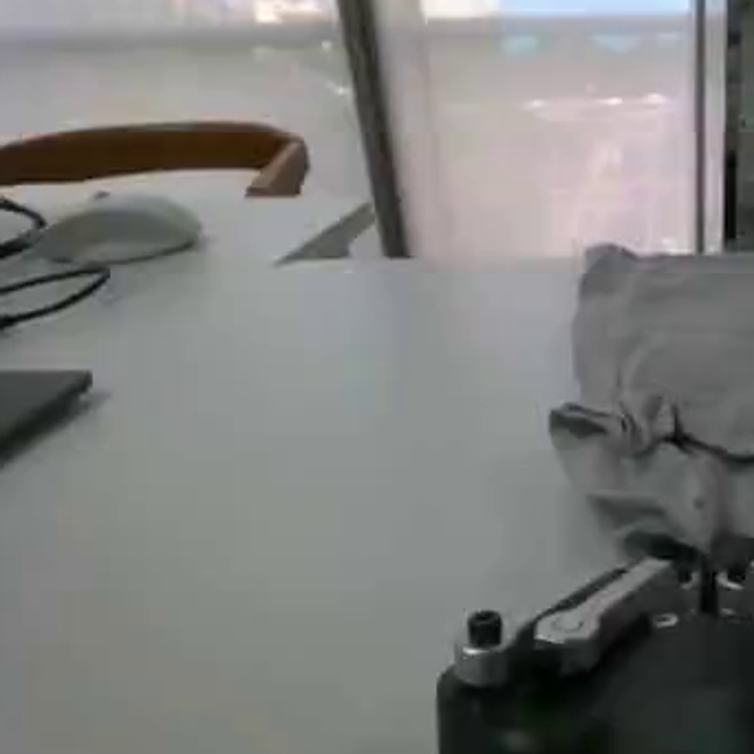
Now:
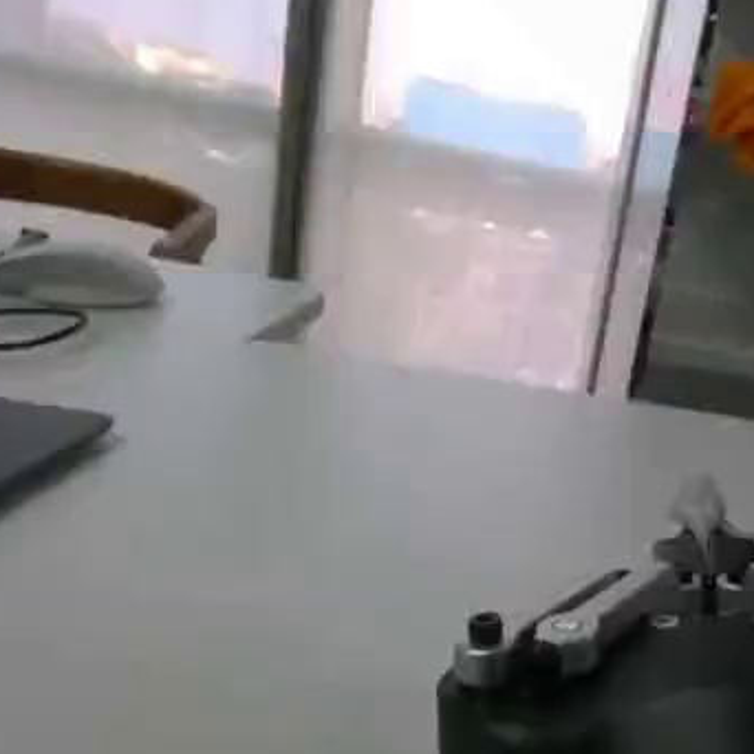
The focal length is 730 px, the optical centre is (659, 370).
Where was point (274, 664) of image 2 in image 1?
[196, 629]
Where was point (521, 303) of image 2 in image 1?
[617, 172]
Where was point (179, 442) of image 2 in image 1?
[176, 384]
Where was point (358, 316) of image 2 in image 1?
[464, 219]
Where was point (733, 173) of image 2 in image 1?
out of view
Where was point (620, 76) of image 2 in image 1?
out of view
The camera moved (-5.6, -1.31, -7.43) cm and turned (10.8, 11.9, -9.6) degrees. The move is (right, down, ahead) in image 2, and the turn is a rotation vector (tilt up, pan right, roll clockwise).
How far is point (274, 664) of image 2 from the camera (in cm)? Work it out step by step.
In image 1: (196, 629)
Lens distortion: small
Without the rotation = (196, 629) rotated by (-10.8, -11.9, 9.6) degrees = (-178, 744)
Disparity in x = -178 − 274 = -452 px
Pixels from centre = -178 − 659 = -837 px
Depth = (focal length × move right − pixels from centre × move ahead) ÷ disparity = (730 × (-5.6) − (-837) × (-7.43)) ÷ (-452) = (-4088 − 6218.91) ÷ (-452) = -10306.91 ÷ (-452) = 22.8 cm
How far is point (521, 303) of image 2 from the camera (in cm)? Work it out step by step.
In image 1: (617, 172)
Lens distortion: small
Without the rotation = (617, 172) rotated by (-10.8, -11.9, 9.6) degrees = (488, 293)
Disparity in x = 488 − 521 = -33 px
Pixels from centre = 488 − 659 = -171 px
Depth = (focal length × move right − pixels from centre × move ahead) ÷ disparity = (730 × (-5.6) − (-171) × (-7.43)) ÷ (-33) = (-4088 − 1270.53) ÷ (-33) = -5358.53 ÷ (-33) = 162.4 cm
